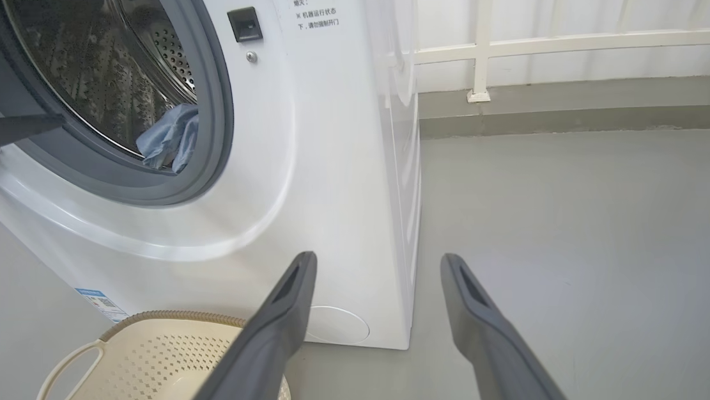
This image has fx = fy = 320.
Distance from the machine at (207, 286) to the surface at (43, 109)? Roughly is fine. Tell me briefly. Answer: Looks like 30 cm.
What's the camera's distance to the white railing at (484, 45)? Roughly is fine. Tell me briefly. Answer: Estimated at 88 cm.
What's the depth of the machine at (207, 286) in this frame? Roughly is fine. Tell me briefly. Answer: It's 44 cm away.
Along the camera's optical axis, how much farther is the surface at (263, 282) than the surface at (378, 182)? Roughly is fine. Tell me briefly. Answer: My estimate is 13 cm.
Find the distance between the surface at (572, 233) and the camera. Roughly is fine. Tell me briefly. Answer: It's about 61 cm away.
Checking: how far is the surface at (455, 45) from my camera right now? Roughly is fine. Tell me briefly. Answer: Close to 92 cm.
